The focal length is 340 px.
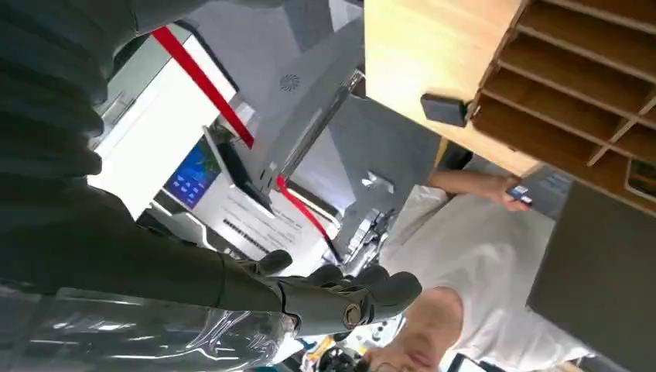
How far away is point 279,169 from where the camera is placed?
4.909 ft
